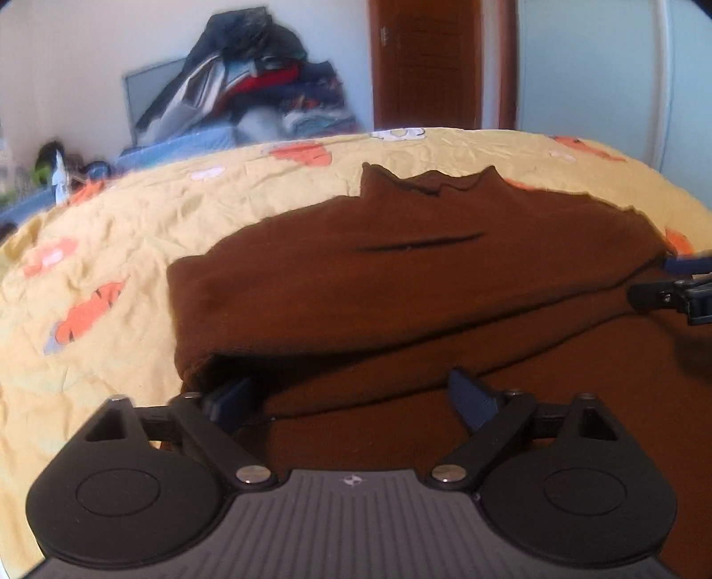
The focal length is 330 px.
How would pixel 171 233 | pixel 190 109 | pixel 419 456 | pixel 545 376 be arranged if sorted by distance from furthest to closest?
1. pixel 190 109
2. pixel 171 233
3. pixel 545 376
4. pixel 419 456

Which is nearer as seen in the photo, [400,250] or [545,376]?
[545,376]

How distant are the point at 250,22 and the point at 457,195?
1960 mm

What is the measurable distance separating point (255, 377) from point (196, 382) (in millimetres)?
26

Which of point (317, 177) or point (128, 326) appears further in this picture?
point (317, 177)

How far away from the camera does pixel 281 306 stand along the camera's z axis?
0.167 m

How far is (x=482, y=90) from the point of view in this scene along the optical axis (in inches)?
82.05

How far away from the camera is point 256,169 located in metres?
0.413

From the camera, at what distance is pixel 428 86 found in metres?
2.048

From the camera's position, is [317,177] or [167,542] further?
[317,177]

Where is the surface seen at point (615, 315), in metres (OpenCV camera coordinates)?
(0.168, 0.011, 0.163)

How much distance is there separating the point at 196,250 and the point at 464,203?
0.241m

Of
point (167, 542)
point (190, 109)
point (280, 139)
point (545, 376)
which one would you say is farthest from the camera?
point (280, 139)

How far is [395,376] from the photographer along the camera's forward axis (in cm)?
14.3

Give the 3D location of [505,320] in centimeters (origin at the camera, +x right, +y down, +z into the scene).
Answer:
(8.4, 1.2, 16.9)

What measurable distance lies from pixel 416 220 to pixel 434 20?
2480 mm

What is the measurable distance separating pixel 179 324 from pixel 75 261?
0.794 ft

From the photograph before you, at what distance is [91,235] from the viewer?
31.5 cm

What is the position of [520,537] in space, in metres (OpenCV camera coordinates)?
(0.028, 0.040, 0.039)

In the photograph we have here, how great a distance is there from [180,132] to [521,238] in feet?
5.818

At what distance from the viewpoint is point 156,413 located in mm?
85

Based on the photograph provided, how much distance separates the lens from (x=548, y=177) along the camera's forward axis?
0.363m

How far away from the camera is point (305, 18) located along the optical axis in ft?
5.298
